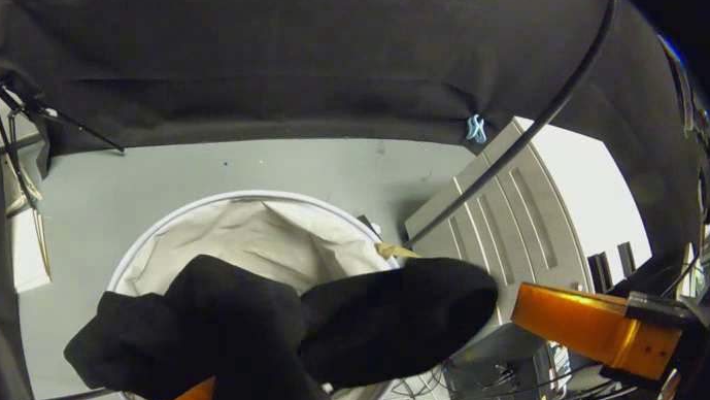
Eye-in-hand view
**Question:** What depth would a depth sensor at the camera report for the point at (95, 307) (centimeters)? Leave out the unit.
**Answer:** 62.7

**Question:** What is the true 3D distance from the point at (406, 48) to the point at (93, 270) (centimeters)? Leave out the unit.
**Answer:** 119.2

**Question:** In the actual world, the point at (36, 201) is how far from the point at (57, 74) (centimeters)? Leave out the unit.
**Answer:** 51.0

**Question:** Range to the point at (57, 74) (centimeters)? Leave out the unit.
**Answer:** 57.7

